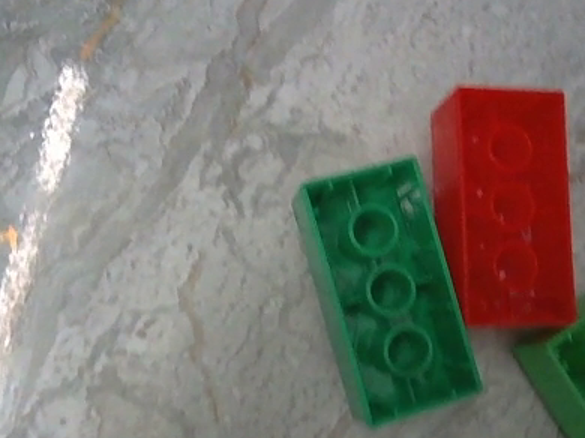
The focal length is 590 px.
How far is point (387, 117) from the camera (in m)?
0.18
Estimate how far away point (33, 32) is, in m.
0.16
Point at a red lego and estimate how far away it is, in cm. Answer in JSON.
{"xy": [501, 168], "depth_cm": 15.7}
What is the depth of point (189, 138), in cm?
16.6
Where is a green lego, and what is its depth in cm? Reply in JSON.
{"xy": [368, 230], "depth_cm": 15.5}
